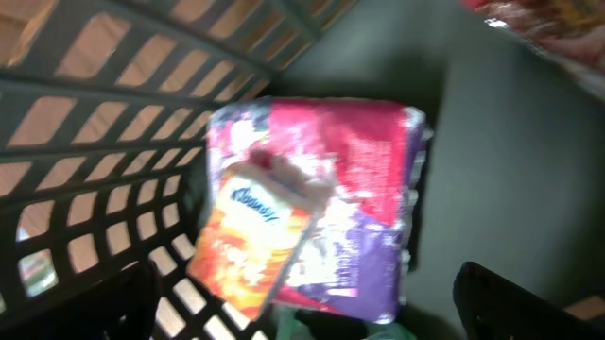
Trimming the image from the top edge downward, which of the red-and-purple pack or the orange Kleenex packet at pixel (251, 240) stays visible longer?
The orange Kleenex packet

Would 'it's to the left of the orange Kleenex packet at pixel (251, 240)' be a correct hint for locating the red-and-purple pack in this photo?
No

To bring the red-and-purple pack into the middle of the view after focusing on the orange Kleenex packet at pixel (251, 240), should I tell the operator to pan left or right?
Right

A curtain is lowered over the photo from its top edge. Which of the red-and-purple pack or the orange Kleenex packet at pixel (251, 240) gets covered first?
The red-and-purple pack

